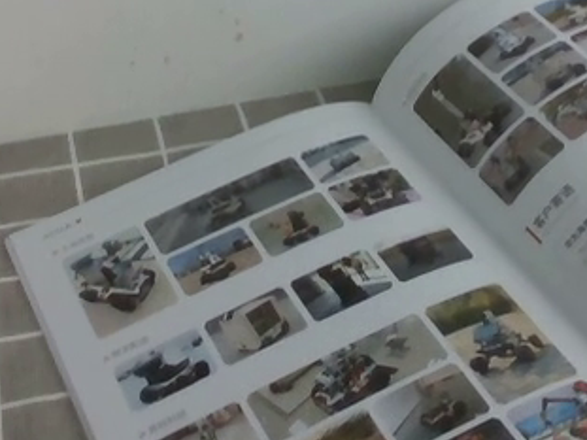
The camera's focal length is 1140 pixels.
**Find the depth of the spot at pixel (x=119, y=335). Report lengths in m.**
0.541 metres

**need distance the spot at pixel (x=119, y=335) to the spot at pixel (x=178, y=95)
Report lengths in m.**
0.179 metres

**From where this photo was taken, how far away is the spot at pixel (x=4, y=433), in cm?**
50.6 centimetres

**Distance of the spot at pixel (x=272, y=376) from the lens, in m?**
0.509 metres

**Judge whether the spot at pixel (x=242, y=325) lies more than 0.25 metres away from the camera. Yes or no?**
yes

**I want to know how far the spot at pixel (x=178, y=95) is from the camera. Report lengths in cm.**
66.6 centimetres

